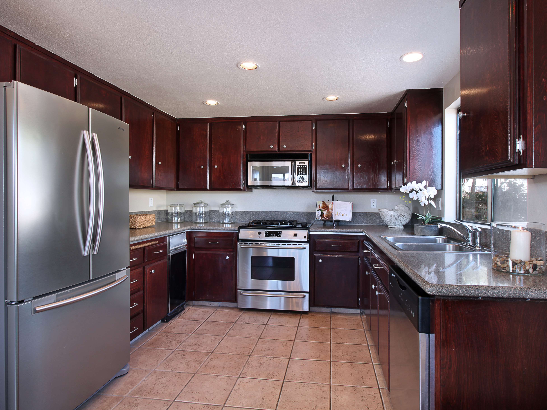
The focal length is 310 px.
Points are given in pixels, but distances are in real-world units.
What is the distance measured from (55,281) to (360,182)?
9.69 feet

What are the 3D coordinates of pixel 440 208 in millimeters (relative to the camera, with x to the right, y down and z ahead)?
(1484, 31, 2750)

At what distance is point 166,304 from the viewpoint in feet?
9.99

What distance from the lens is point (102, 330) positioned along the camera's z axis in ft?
6.18

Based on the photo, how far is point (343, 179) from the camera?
361 cm

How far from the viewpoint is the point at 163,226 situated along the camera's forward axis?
11.5 feet

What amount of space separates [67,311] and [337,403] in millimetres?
1580

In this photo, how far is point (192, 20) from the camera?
1783mm

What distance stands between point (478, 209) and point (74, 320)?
2.76m

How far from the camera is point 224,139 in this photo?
3.85 meters

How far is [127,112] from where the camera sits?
298 centimetres

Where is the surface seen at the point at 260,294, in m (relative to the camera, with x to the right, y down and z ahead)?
(-0.14, 0.96, 3.37)

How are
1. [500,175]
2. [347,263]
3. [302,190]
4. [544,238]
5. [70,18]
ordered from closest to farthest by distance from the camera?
[544,238], [500,175], [70,18], [347,263], [302,190]

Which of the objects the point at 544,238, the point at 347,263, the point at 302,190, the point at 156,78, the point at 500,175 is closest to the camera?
the point at 544,238

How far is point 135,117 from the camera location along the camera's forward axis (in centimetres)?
311

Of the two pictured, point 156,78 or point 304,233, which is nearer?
point 156,78

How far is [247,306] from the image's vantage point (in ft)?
11.2

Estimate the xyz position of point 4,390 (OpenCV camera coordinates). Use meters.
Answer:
(-1.19, 0.83, 1.43)

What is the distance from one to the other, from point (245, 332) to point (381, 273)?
1.39 meters

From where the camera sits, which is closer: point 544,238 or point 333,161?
point 544,238

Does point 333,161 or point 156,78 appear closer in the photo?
point 156,78

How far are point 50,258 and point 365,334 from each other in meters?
2.43

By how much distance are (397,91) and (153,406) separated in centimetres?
305
